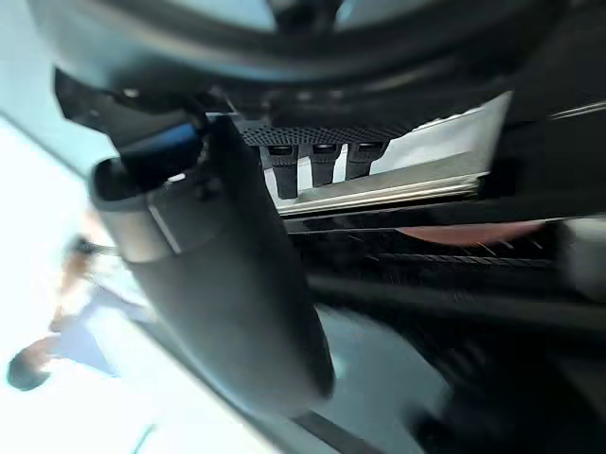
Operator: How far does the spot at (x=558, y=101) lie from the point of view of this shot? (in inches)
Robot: 5.3
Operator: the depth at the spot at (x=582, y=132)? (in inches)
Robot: 5.0
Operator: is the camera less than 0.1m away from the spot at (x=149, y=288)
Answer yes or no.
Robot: yes
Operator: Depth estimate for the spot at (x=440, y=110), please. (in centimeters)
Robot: 6.5
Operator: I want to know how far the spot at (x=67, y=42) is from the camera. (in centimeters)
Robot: 4.2
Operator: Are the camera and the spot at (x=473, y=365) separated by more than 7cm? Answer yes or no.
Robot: yes
